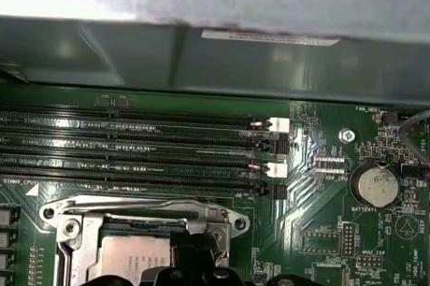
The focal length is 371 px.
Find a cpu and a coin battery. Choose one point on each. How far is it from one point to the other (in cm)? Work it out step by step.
Cpu: at (134, 258), depth ≈ 17.3 cm
Coin battery: at (375, 183), depth ≈ 17.9 cm
Gap across the image ≈ 12.2 cm
Depth gap = 17.9 - 17.3 = 0.6 cm
Straight-line distance = sqrt(gap across the image^2 + depth gap^2) = sqrt(12.2^2 + 0.6^2) = 12.2 cm
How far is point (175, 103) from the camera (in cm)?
18.5
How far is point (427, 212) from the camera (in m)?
0.185
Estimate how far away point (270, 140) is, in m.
0.175
